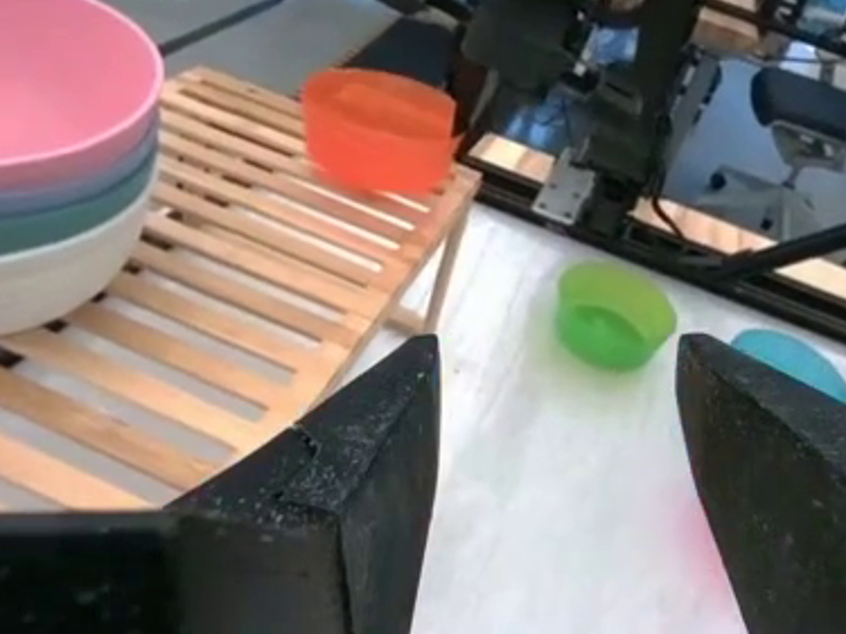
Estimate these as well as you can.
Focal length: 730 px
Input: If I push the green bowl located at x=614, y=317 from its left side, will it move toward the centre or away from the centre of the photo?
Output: Away from the centre
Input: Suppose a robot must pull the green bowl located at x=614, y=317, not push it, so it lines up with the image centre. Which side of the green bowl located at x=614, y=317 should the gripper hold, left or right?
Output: Left
